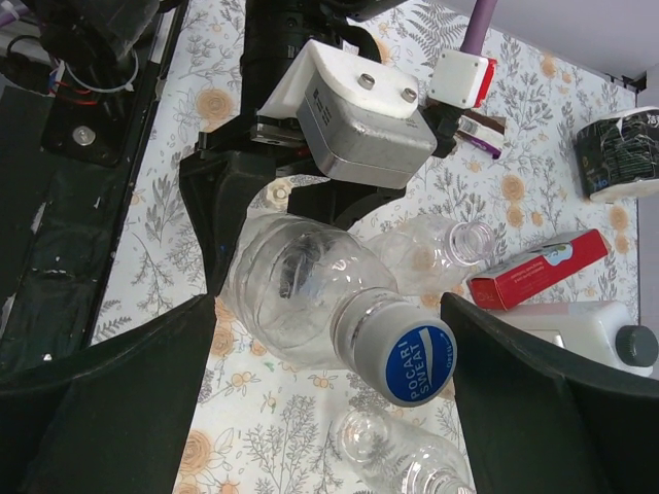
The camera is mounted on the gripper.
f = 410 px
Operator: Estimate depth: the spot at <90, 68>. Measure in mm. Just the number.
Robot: 365
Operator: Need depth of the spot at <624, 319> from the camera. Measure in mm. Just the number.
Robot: 361
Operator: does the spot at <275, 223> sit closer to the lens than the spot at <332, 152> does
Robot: Nope
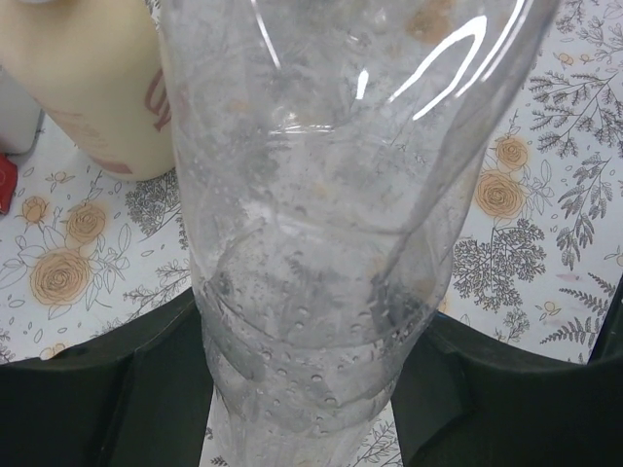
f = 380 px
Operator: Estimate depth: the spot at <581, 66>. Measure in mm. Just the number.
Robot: 342
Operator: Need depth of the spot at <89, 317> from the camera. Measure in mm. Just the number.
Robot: 252
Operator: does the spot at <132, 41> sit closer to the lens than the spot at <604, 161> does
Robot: Yep
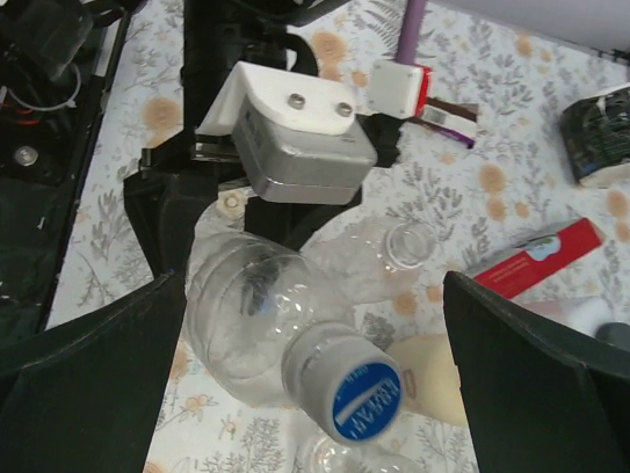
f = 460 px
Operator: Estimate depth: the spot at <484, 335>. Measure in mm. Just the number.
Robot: 112
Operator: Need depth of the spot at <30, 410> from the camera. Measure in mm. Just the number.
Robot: 71
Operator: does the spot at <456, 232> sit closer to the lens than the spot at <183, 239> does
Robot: Nope
